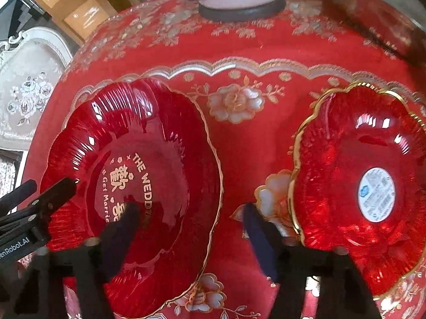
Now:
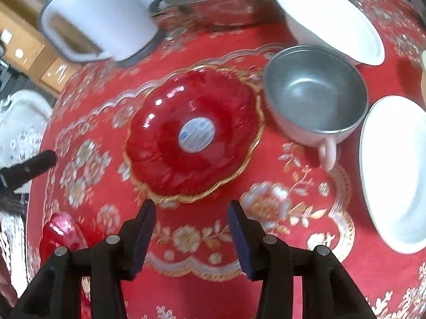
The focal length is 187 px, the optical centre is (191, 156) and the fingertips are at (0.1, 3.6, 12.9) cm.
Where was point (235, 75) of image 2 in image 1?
[423, 131]
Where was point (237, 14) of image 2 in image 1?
[396, 36]
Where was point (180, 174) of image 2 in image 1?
[353, 249]
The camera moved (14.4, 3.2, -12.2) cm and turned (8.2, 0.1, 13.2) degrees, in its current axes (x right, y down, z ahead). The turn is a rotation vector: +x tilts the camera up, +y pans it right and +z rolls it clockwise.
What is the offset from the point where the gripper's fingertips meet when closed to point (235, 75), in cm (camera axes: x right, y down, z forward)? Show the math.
In image 1: (423, 131)
Lens distortion: too large to triangulate
Depth ≈ 18.3 cm
Right of the camera ≈ 4.7 cm
Down from the camera ≈ -8.7 cm
From the fingertips = (right, down, depth) - fingertips = (4.7, -8.7, 18.3) - (0.1, 3.6, 12.9) = (4.6, -12.3, 5.4) cm
Would closing now pinch that exact spot? no
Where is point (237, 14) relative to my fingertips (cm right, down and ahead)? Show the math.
In image 1: (396, 36)
Lens distortion: too large to triangulate
Depth ≈ 20.7 cm
Right of the camera ≈ 6.6 cm
Down from the camera ≈ -20.8 cm
From the fingertips = (right, down, depth) - fingertips = (6.6, -20.8, 20.7) - (0.1, 3.6, 12.9) = (6.5, -24.4, 7.8) cm
Would closing now pinch that exact spot? no
